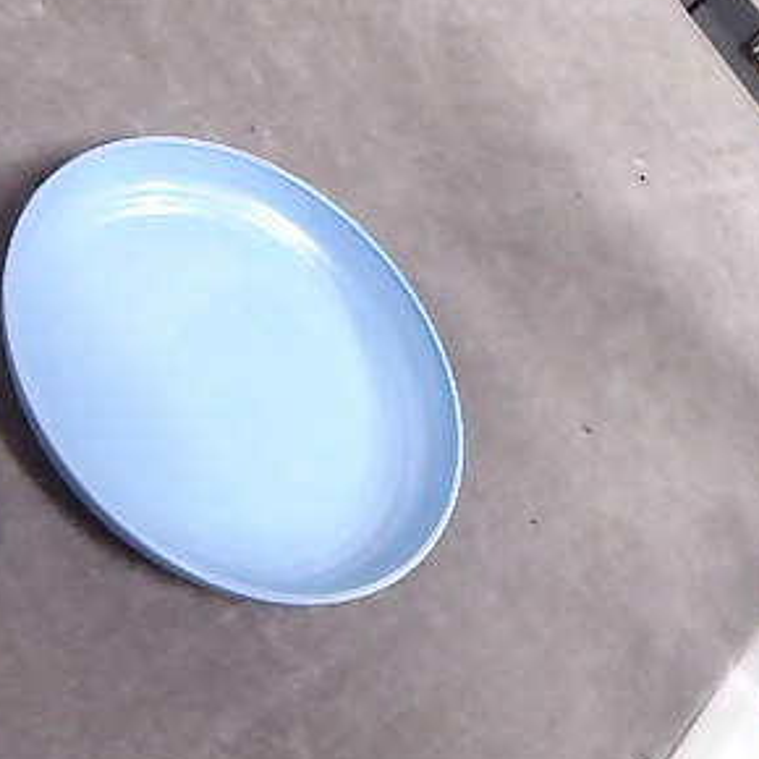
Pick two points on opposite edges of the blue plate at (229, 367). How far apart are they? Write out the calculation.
Physical size ≈ 19.5 cm
Edge pixels: (43, 184), (417, 558)
Apparent size = √((417 − 43)² + (558 − 184)²) = 529 px
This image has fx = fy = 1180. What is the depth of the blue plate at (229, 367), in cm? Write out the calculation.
Depth = focal length × physical size / apparent size = 1180 × 19.5 / 529 = 43.5 cm
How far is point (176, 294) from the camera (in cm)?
46.5
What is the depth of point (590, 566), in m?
0.539
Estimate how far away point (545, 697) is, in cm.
47.4
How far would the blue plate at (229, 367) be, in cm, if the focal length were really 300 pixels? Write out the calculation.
Depth = focal length × physical size / apparent size = 300 × 19.5 / 529 = 11.1 cm
